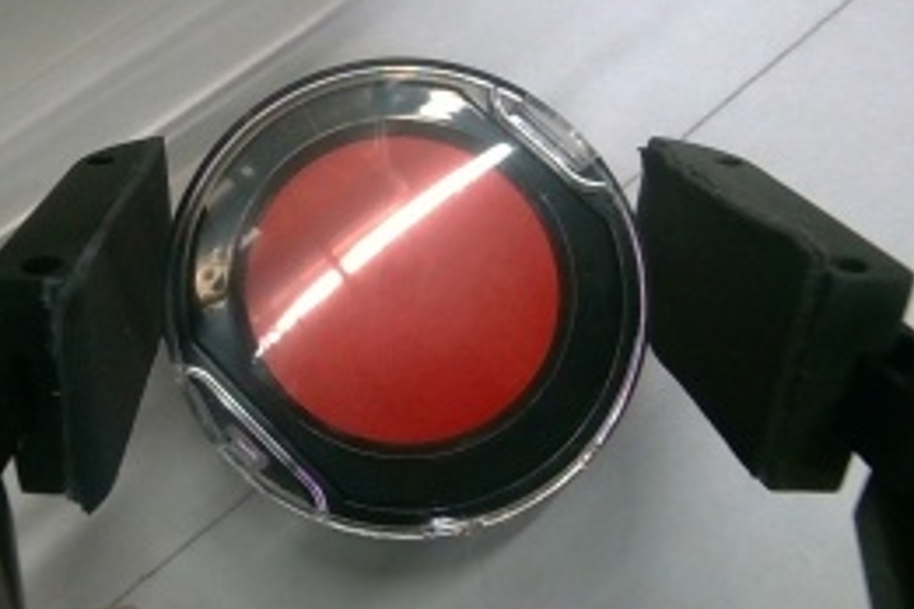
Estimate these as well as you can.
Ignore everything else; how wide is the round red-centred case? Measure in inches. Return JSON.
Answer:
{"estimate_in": 2.1}
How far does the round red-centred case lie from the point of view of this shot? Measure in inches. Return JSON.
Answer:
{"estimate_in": 3.5}
